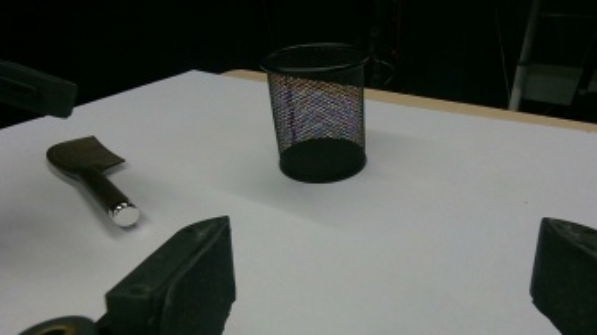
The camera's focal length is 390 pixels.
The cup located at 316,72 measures 2.9 inches across.
